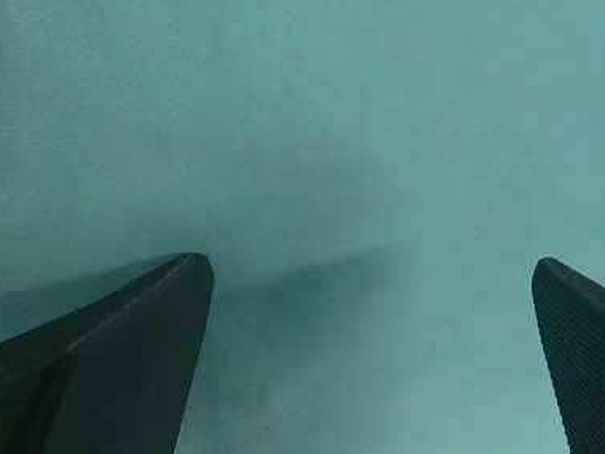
What's the distance from my viewpoint to pixel column 176, row 245?
0.15 m.
Which one is more distant from the lens: pixel column 259, row 123 or pixel column 395, row 207?
Pixel column 395, row 207.
the depth at pixel column 142, row 101?
0.15 m.
distance camera pixel column 482, row 168
0.20 m.
Check whether the distance from the camera to pixel column 498, row 432 is below 0.5 m. Answer yes or no.
Yes.
What's the distance from my viewpoint to pixel column 554, row 165?
0.22 m.
Pixel column 482, row 168 is how far from pixel column 142, row 101?
0.11 m.
I need the actual distance from pixel column 259, row 123 to pixel column 554, row 165, not the on-screen one.
0.12 m.
